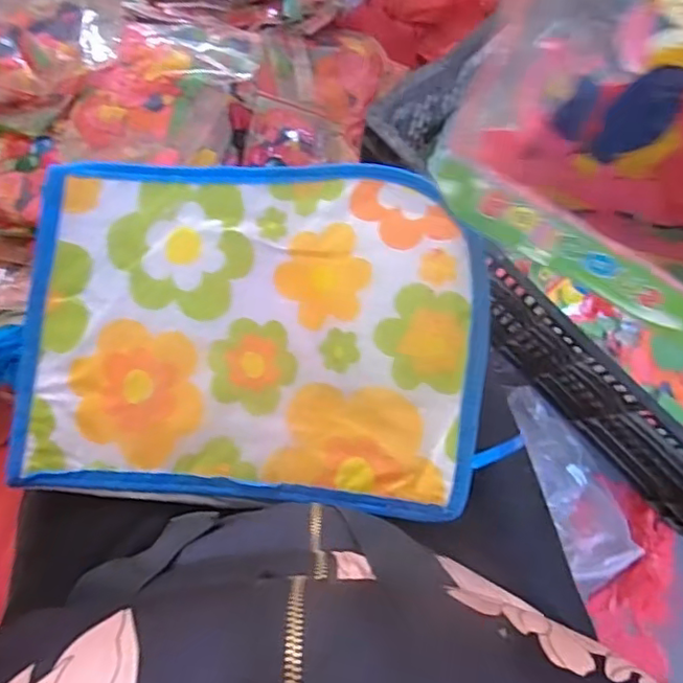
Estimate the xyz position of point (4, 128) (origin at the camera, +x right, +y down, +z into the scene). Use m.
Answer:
(-0.416, -0.264, 0.770)

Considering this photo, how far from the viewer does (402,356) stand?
1.167ft

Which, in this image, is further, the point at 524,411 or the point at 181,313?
the point at 524,411

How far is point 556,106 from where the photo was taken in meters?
0.278

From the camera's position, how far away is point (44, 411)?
35.9cm

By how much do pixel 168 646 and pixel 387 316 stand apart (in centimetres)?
20.4

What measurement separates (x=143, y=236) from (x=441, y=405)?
0.203 meters

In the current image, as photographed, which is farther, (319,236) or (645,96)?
(319,236)

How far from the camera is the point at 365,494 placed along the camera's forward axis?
358 mm

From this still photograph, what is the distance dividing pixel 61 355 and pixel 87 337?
1.7cm

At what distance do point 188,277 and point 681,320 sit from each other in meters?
0.278

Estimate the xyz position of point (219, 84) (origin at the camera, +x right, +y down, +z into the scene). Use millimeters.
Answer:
(-153, -321, 775)

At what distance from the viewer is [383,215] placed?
1.195 feet

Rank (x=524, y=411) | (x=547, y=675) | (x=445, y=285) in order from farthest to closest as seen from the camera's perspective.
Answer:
(x=524, y=411)
(x=445, y=285)
(x=547, y=675)

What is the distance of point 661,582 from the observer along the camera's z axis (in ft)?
2.499

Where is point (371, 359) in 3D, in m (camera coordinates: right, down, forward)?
(0.017, 0.010, 0.360)

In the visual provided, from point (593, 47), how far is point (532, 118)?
4.2 centimetres

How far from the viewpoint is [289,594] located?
8.40 inches

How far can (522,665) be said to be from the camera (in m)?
0.212

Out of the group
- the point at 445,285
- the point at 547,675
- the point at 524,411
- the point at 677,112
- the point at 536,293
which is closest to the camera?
the point at 547,675

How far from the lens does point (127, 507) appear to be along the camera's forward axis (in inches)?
14.50

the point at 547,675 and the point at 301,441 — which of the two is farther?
the point at 301,441

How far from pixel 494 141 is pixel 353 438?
0.180 metres
